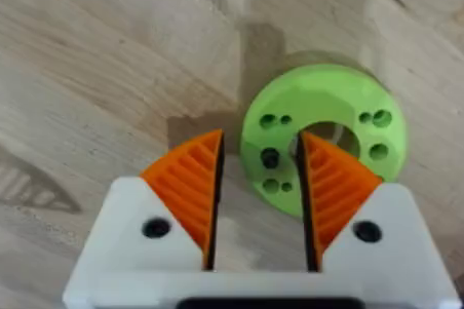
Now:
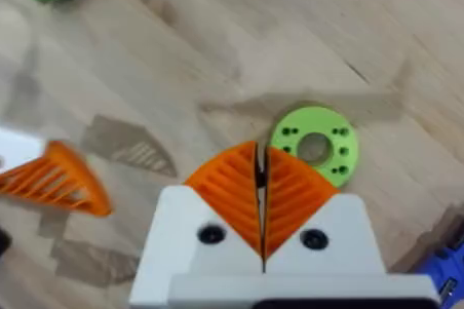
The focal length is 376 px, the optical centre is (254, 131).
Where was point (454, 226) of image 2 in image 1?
out of view
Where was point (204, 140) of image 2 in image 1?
[110, 151]
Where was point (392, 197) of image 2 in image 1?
[445, 206]
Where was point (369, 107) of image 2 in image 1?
[410, 61]
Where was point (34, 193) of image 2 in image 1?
out of view
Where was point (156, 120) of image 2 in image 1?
[13, 128]
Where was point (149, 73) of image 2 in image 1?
out of view
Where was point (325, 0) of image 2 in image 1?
out of view
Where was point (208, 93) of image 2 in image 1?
[95, 69]
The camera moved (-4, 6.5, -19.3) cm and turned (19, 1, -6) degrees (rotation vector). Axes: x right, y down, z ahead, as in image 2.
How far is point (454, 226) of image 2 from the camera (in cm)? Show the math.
Same point in image 1: out of view, so can't triangulate
Depth ≈ 40.8 cm
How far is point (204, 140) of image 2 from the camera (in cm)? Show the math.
Same point in image 1: (110, 151)
Lens distortion: small
Corrected for the turn = (110, 151) rotated by (-19, -1, 6) degrees = (84, 266)
Disparity in y = 266 − 140 = 126 px
Pixels from centre = 266 − 131 = 135 px
Depth = (focal length × move down − pixels from centre × move ahead) ÷ disparity = (376 × 6.5 − 135 × (-19.3)) ÷ 126 = (2444 − (-2605.5)) ÷ 126 = 5049.5 ÷ 126 = 40.1 cm
